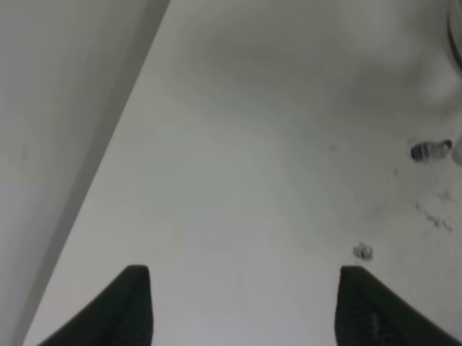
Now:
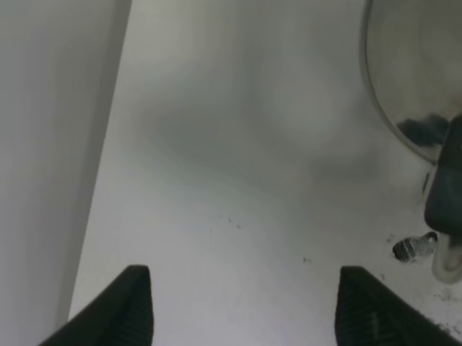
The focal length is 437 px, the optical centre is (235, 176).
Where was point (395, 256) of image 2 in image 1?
[412, 156]
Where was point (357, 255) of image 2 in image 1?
[379, 151]
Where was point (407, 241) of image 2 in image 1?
[425, 144]
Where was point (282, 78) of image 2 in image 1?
out of view
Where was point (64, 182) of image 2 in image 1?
[118, 44]
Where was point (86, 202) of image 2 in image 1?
[132, 69]
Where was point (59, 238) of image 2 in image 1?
[103, 96]
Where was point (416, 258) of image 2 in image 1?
[429, 160]
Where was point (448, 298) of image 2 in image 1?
[445, 197]
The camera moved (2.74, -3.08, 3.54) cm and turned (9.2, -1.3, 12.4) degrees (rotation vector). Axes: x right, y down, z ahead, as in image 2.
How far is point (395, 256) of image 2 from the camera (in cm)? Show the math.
In image 1: (412, 156)
Lens distortion: small
With the camera's turn undone = (412, 156) rotated by (-9.2, 1.3, -12.4) degrees = (422, 187)
Disparity in y = 187 - 256 = -69 px
Pixels from centre = 187 - 176 = 11 px
Depth = (focal length · move down - pixels from centre · move ahead) / disparity = (437 · (-3.08) - 11 · 3.54) / (-69) = (-1345.96 - 38.94) / (-69) = -1384.9 / (-69) = 20.1 cm
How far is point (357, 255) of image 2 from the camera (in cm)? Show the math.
In image 1: (379, 151)
Lens distortion: small
With the camera's turn undone = (379, 151) rotated by (-9.2, 1.3, -12.4) degrees = (389, 189)
Disparity in y = 189 - 255 = -66 px
Pixels from centre = 189 - 176 = 13 px
Depth = (focal length · move down - pixels from centre · move ahead) / disparity = (437 · (-3.08) - 13 · 3.54) / (-66) = (-1345.96 - 46.02) / (-66) = -1391.98 / (-66) = 21.1 cm
